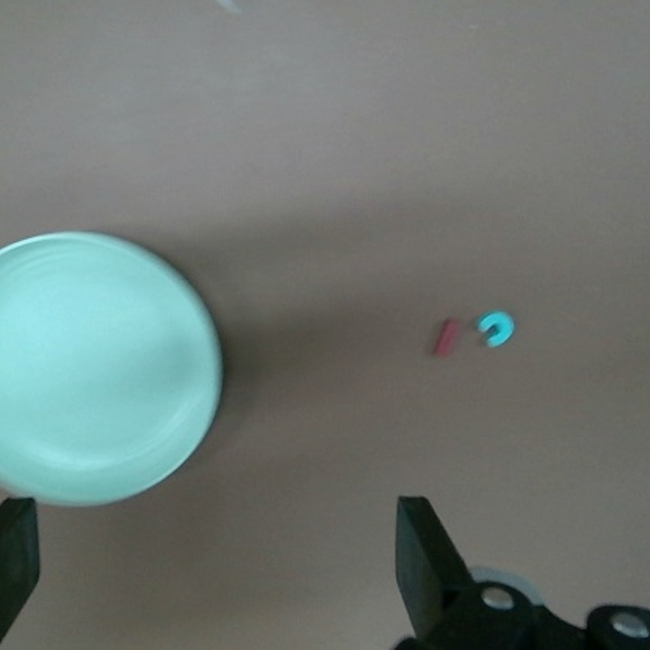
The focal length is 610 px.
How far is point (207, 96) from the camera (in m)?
0.41
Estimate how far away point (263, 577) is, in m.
0.48
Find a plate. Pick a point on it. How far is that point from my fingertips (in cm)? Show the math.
Where the fingertips would meet: pixel (218, 510), depth ≈ 16.4 cm
Plate: pixel (72, 348), depth ≈ 43.8 cm
Forward = object depth - fingertip depth = 43.8 - 16.4 = 27.4 cm
Right of the fingertips ≈ -12.3 cm
Down from the fingertips ≈ -1.3 cm
Straight-line distance = sqrt(forward^2 + right^2 + down^2) = sqrt(27.4^2 + (-12.3)^2 + (-1.3)^2) = 30.1 cm
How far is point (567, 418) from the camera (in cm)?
46.9
